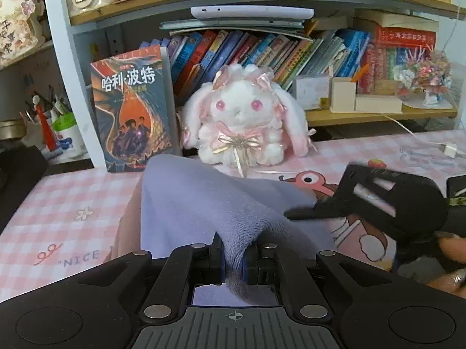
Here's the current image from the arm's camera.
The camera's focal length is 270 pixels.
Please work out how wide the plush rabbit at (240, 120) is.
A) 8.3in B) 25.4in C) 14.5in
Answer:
A
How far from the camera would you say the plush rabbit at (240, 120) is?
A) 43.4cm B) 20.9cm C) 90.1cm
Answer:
A
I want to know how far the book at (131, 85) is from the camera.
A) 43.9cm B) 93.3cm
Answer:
A
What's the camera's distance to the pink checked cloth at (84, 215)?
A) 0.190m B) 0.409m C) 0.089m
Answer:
B
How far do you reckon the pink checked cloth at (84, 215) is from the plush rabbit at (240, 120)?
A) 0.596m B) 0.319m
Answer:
B
